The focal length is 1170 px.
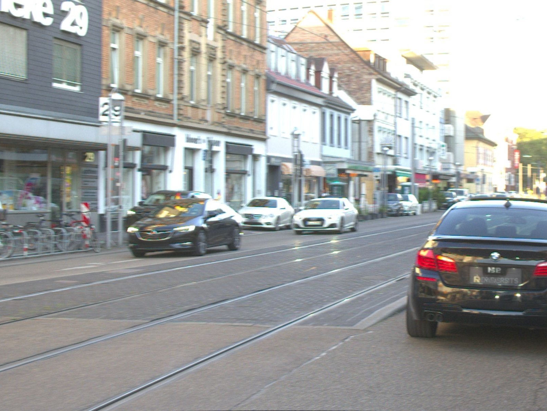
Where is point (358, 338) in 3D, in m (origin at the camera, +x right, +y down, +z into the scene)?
(0.87, 1.37, 12.09)

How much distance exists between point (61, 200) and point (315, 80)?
3566cm

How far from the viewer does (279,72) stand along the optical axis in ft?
203

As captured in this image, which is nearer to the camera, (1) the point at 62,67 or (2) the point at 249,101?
(1) the point at 62,67

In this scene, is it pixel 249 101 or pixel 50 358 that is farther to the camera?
pixel 249 101

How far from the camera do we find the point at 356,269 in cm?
2266

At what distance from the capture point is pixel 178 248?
94.8ft

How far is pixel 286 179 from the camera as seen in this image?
6471cm

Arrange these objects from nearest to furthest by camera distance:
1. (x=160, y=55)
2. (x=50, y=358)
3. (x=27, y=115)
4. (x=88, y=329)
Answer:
(x=50, y=358)
(x=88, y=329)
(x=27, y=115)
(x=160, y=55)

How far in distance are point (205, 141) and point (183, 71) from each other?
3.61 meters

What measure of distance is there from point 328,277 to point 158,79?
26.7 metres

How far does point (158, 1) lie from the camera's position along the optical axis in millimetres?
45964

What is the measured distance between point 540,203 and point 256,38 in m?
46.6

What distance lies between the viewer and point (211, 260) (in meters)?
25.4

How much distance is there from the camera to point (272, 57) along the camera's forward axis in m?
61.2

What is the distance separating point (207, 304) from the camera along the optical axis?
617 inches

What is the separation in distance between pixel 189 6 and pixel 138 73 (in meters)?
5.95

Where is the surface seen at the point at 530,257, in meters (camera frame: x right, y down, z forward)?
(2.34, 0.46, 10.66)

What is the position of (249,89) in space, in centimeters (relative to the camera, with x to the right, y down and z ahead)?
(-117, -566, 5755)

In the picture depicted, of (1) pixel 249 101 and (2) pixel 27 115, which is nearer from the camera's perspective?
(2) pixel 27 115

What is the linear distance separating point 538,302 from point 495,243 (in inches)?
25.8

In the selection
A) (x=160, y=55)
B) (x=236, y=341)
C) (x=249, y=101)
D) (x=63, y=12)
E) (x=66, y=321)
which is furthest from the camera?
(x=249, y=101)

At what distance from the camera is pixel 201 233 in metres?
28.9
